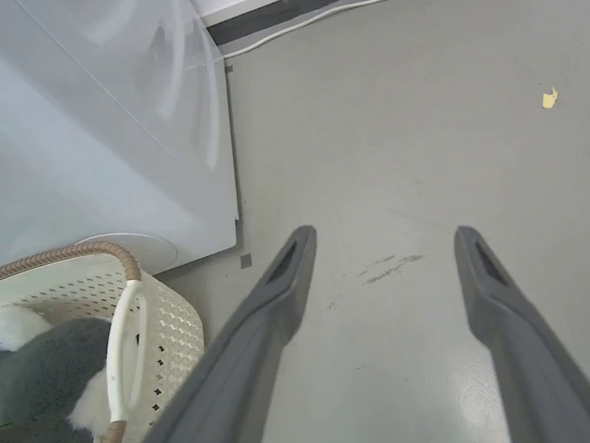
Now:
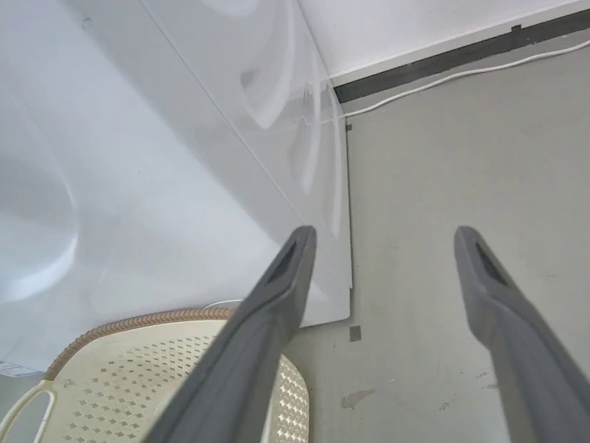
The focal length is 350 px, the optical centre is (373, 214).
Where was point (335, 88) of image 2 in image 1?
[209, 28]
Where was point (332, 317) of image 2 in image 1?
[219, 248]
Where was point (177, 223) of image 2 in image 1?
[4, 140]
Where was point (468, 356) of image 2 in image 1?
[351, 261]
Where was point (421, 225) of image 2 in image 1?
[305, 155]
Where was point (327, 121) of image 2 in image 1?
[201, 64]
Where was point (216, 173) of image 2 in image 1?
[29, 74]
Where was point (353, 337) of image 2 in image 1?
[244, 264]
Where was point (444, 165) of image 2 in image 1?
[325, 97]
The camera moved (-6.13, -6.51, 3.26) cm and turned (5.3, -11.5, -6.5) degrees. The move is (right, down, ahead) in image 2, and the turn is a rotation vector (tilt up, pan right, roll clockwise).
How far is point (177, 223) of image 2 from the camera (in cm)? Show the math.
In image 1: (4, 140)
Lens distortion: too large to triangulate
Depth by eye ≈ 27.9 cm
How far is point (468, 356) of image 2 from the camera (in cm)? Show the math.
In image 1: (351, 261)
Lens distortion: small
Without the rotation = (351, 261) rotated by (-5.3, 11.5, 6.5) degrees = (414, 296)
Disparity in y = 296 - 356 = -60 px
Pixels from centre = 296 - 214 = 82 px
Depth = (focal length · move down - pixels from centre · move ahead) / disparity = (350 · (-6.51) - 82 · 3.26) / (-60) = (-2278.5 - 267.32) / (-60) = -2545.82 / (-60) = 42.4 cm
